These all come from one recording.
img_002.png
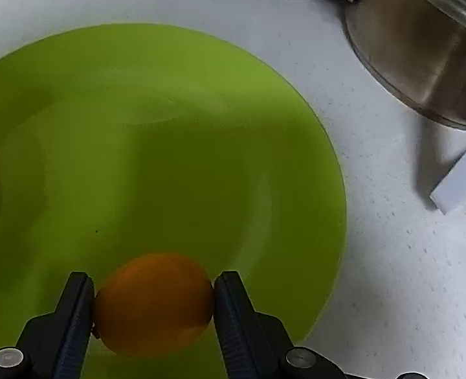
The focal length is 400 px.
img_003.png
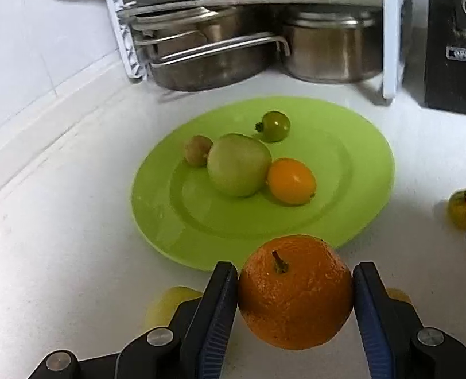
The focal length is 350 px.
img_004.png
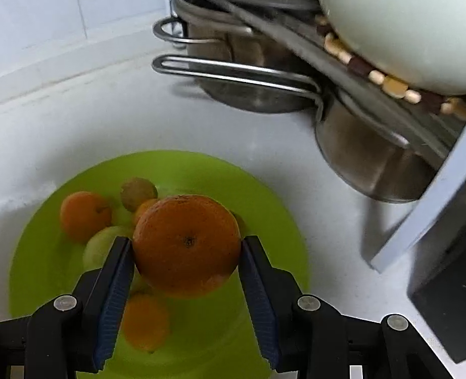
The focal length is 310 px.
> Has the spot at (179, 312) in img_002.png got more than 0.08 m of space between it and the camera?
Yes.
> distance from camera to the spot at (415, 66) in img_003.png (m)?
Approximately 0.424 m.
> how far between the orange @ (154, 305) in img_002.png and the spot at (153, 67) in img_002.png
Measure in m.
Approximately 0.155 m.
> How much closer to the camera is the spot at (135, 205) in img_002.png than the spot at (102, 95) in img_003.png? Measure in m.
0.327 m.
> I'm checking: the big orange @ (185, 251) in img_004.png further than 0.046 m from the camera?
Yes.
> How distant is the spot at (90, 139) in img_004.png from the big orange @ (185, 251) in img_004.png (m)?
Approximately 0.255 m.
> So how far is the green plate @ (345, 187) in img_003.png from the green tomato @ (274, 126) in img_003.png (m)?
Approximately 0.097 m.
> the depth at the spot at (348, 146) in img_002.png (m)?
Approximately 0.221 m.
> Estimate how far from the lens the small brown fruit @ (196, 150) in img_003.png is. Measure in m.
Approximately 0.316 m.
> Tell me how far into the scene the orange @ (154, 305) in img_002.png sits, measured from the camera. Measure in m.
Approximately 0.108 m.
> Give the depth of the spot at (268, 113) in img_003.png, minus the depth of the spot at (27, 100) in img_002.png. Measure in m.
0.127 m.
